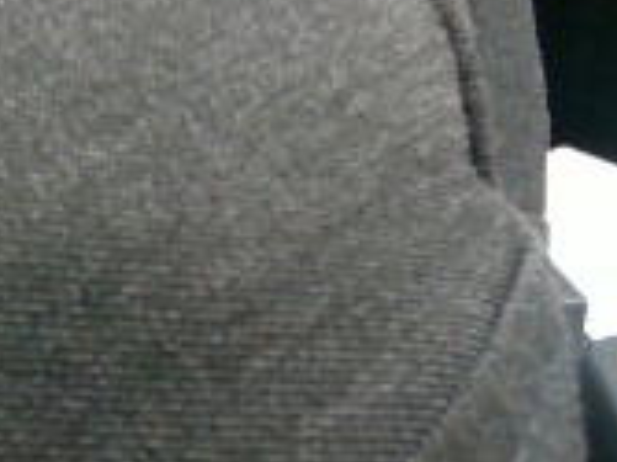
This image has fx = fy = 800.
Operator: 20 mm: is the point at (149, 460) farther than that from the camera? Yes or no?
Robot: Yes
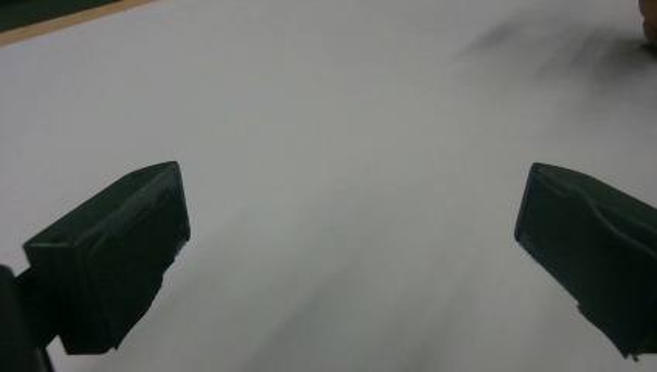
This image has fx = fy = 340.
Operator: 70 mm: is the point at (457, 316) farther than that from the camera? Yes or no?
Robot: Yes
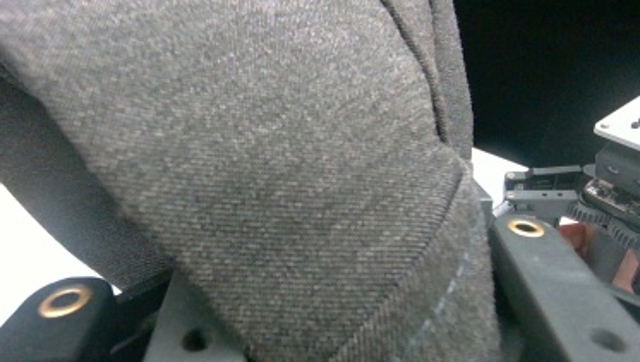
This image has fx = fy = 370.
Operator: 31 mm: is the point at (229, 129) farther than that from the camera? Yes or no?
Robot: Yes
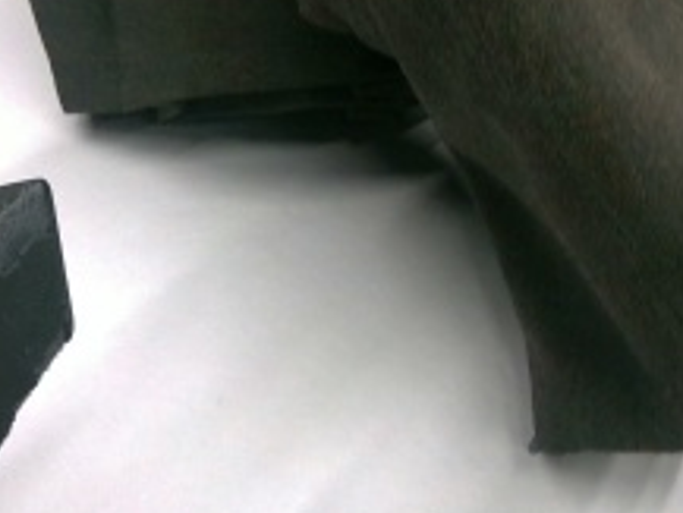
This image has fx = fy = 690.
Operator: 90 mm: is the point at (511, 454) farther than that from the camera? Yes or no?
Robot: Yes
